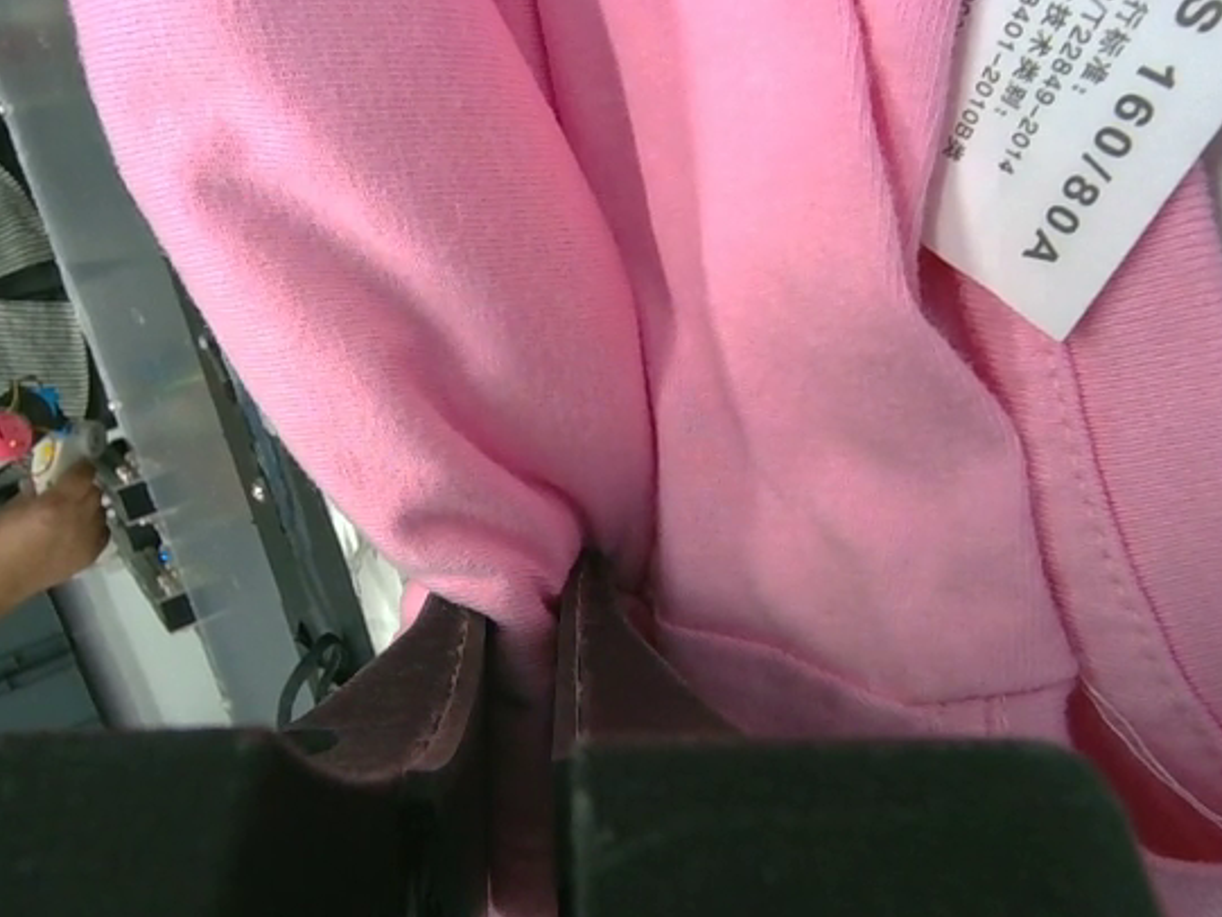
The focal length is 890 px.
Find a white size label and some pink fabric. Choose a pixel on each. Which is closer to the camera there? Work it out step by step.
White size label: pixel (1119, 28), depth ≈ 7.3 cm
Pink fabric: pixel (536, 204), depth ≈ 11.3 cm
Comparison: 7.3 < 11.3
Answer: white size label
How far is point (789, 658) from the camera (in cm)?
12.6
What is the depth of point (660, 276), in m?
0.12
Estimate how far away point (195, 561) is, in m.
0.67
